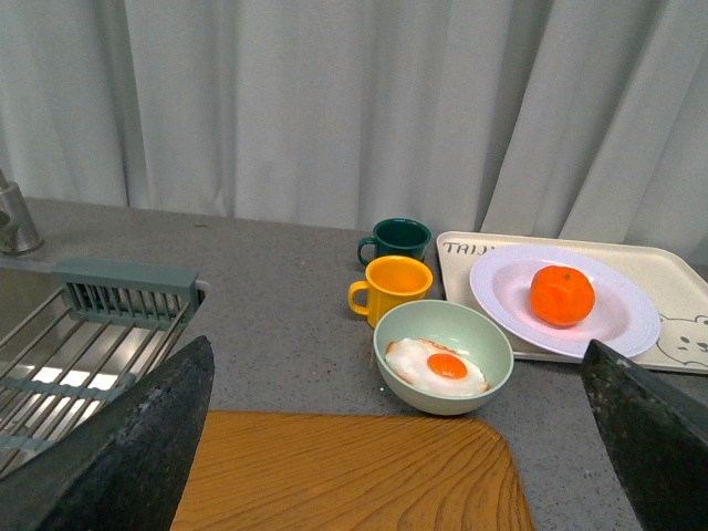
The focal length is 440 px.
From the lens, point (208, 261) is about 63.4 cm away.
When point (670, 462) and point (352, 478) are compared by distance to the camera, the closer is point (670, 462).
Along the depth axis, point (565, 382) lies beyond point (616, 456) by 38.6 cm.
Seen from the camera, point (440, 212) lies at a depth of 69.5 cm.
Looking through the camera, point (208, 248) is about 66.3 cm away.
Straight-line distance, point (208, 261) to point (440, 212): 35.9 cm.
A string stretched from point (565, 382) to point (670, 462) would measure 44.5 cm.
